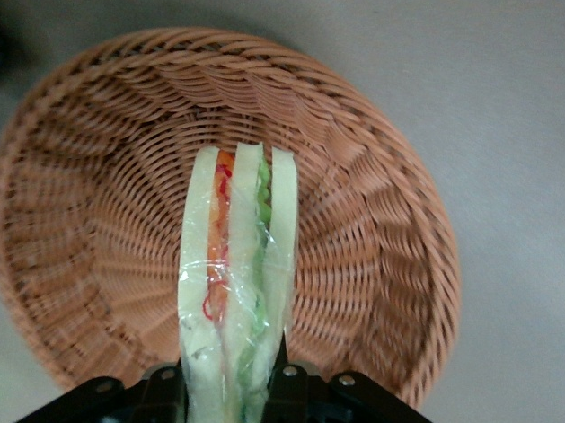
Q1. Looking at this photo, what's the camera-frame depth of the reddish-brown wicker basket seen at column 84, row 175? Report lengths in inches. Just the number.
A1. 9.0

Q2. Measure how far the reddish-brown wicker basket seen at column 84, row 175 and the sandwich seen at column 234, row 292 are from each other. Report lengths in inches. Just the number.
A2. 6.3

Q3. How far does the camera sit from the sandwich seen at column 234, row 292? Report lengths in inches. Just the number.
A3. 5.0

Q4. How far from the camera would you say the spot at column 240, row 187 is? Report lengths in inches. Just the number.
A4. 5.6

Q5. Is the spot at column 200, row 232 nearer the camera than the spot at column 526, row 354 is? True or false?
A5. True

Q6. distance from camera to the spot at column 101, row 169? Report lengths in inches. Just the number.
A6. 9.2

